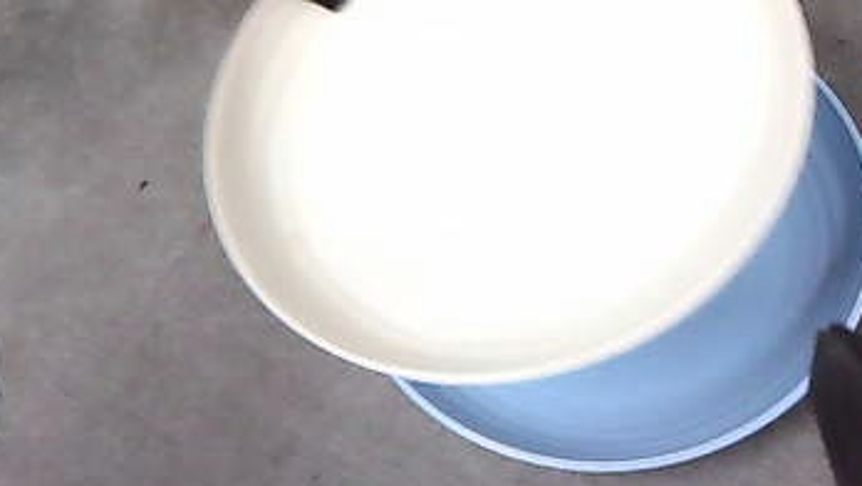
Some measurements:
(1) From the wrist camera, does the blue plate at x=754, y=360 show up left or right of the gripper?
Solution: The lateral correction needed for the blue plate at x=754, y=360 is to the right.
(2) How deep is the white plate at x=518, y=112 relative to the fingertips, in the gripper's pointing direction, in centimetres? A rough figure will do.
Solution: Only counting the approach direction, the white plate at x=518, y=112 is forward of the fingertip plane by 25 centimetres.
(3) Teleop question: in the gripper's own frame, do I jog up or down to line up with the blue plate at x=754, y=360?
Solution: For pointing at the blue plate at x=754, y=360, the required vertical shift in the end effector's frame is down.
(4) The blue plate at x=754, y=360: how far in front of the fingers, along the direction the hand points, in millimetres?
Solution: The along-axis distance from the fingertips to the blue plate at x=754, y=360 works out to 230 millimetres.
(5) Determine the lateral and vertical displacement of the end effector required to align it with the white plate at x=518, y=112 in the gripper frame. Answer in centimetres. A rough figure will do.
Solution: In the gripper's frame, pointing the fingers straight at the white plate at x=518, y=112 calls for a shift of 4 centimetres to the right and 7 centimetres down.
